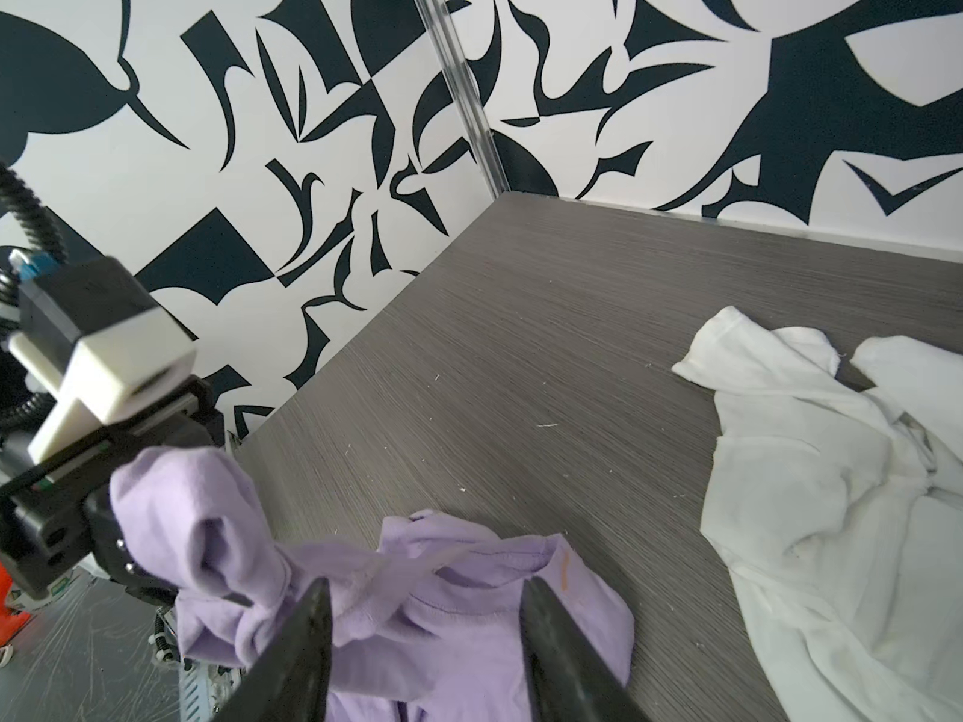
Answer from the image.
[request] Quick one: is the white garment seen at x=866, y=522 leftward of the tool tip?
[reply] no
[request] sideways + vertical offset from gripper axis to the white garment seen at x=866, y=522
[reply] right by 285 millimetres, then down by 115 millimetres
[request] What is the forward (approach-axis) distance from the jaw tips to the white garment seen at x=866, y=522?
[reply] 125 millimetres
